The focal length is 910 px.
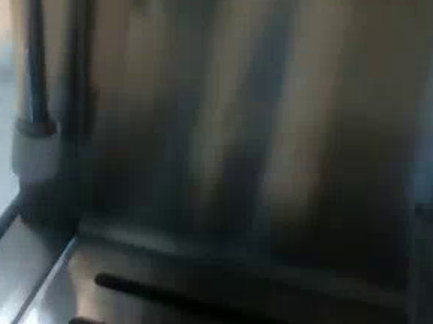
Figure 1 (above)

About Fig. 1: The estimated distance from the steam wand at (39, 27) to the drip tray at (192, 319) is eighty millimetres.
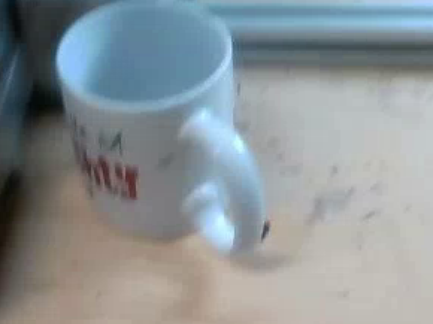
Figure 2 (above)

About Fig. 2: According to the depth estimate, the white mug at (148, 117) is three hundred eighty-four millimetres from the camera.
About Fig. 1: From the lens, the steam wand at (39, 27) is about two hundred fourteen millimetres away.
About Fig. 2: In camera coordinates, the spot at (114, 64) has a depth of four hundred fifty-one millimetres.
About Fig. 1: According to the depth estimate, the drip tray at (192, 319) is two hundred twenty-seven millimetres from the camera.
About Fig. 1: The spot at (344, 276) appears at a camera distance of two hundred thirty-eight millimetres.
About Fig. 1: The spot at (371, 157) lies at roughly two hundred seventeen millimetres from the camera.
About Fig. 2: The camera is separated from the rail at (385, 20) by five hundred twenty-one millimetres.
